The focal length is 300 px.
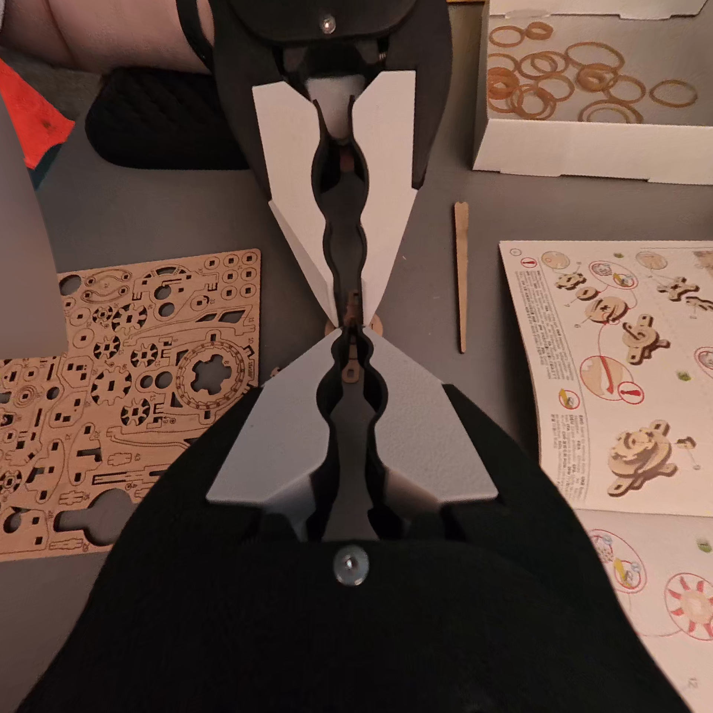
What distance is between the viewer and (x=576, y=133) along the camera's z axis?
17.4 cm

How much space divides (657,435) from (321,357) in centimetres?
14.8

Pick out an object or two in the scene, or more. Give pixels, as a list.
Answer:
- strip (351,372)

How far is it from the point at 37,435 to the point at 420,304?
0.225m

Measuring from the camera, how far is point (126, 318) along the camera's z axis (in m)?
0.185

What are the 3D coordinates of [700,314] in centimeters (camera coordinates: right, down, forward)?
(17.3, -2.1, 15.1)

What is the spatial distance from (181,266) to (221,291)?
37mm

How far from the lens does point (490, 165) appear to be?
201 millimetres

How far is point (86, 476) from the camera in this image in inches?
6.08

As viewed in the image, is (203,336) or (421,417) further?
(203,336)

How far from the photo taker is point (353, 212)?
0.203 m

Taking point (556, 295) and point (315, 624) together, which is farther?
point (556, 295)

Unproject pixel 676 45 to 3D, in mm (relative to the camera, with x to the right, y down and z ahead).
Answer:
(249, -241, 232)

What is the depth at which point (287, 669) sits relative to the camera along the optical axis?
0.040 metres

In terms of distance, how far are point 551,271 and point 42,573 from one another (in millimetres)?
304

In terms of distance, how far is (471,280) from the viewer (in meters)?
0.180

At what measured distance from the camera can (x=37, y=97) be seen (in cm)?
121.3

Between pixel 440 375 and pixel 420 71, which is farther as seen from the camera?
pixel 440 375
